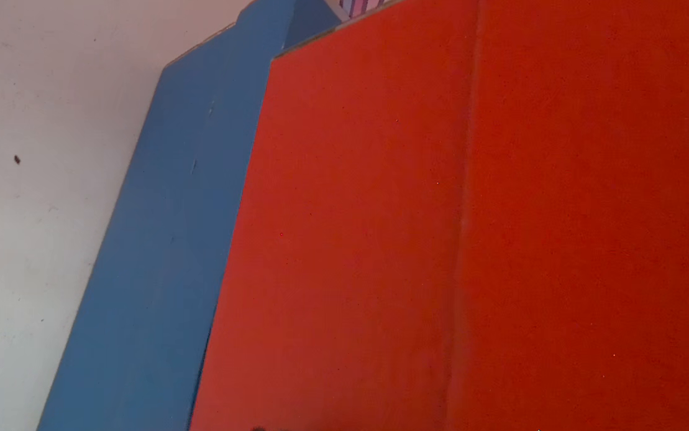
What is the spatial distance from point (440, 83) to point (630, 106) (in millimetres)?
39

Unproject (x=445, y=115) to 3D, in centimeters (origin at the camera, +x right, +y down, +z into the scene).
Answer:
(2.2, -2.2, 10.5)

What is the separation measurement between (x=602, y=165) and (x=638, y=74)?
0.053 ft

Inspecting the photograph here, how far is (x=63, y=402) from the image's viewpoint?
0.571ft

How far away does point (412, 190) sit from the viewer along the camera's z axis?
0.337ft

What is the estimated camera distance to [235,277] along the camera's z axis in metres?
0.129

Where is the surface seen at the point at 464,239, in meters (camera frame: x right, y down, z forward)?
(0.023, 0.004, 0.090)

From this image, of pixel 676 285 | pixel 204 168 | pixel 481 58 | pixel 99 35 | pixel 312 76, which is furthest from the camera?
pixel 99 35

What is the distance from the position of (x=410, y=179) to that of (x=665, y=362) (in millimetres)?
54

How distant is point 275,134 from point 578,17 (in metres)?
0.085

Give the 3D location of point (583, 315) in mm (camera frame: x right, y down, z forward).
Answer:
(37, 15, 75)

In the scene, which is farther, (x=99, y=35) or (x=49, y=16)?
(x=99, y=35)

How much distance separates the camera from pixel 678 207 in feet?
0.241

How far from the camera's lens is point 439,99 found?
0.352 feet

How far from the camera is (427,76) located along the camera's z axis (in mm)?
112

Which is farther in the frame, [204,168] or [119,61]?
[119,61]

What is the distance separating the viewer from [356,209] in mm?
111

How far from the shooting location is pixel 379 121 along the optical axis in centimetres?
11.6

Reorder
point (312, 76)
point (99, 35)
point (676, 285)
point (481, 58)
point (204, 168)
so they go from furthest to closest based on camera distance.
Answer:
point (99, 35) > point (204, 168) > point (312, 76) > point (481, 58) > point (676, 285)

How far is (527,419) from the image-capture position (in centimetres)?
7.4

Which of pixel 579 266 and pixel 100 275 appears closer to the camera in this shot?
pixel 579 266

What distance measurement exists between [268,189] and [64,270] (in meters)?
0.138
